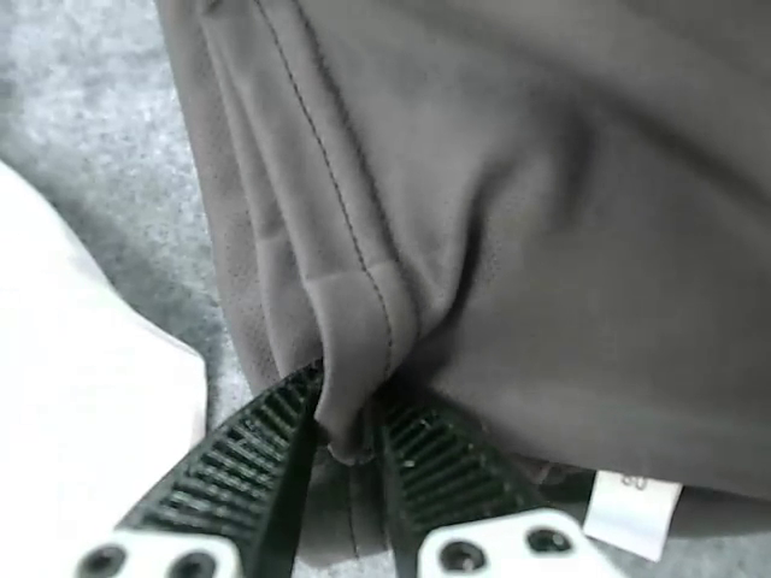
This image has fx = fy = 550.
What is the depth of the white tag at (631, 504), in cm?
10.7
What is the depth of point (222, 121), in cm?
11.1
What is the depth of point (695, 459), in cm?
10.5
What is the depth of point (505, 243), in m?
0.105
